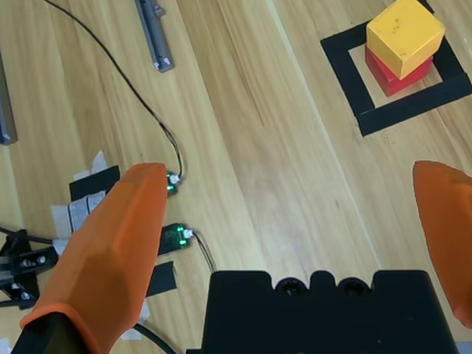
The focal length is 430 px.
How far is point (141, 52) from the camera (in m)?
0.445
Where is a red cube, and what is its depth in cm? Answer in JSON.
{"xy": [387, 80], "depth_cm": 35.0}
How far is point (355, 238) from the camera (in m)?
0.365
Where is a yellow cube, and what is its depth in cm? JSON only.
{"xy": [404, 34], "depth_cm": 30.8}
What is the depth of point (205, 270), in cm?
38.5
